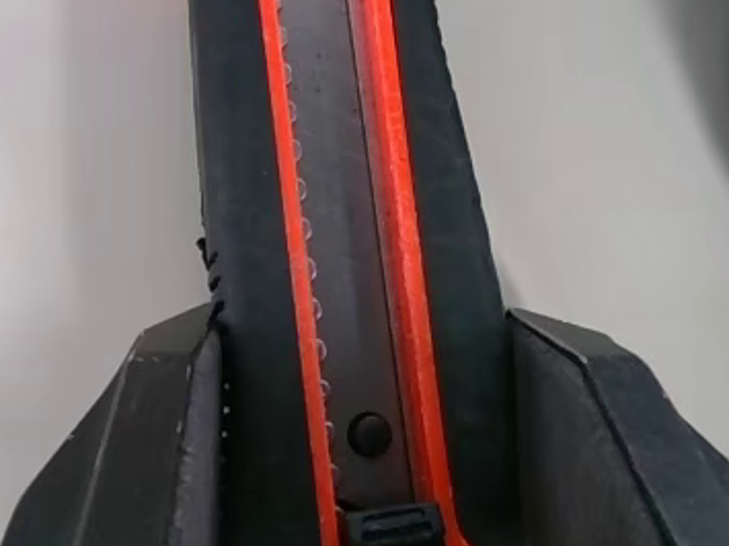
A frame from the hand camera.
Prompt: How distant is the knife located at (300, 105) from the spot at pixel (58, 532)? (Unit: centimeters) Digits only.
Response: 5.4

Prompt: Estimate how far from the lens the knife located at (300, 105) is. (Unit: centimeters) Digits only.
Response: 9.2

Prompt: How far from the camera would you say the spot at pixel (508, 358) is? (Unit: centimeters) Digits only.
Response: 8.8

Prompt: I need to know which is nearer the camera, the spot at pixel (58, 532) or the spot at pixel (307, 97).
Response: spot at pixel (58, 532)

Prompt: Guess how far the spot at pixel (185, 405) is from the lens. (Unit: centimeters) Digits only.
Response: 6.8

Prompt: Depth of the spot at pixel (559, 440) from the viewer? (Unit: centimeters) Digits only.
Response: 7.6

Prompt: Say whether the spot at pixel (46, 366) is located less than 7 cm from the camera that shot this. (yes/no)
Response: No.

